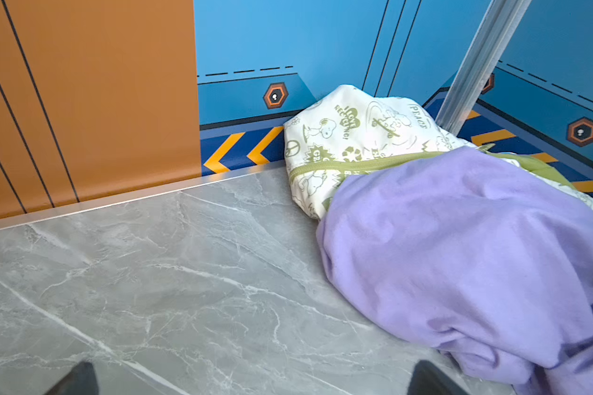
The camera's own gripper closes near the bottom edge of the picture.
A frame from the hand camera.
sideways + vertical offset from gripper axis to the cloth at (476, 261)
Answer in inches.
Right 9.2 in, then down 4.6 in.
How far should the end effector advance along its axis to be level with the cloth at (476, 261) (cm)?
20.5 cm.
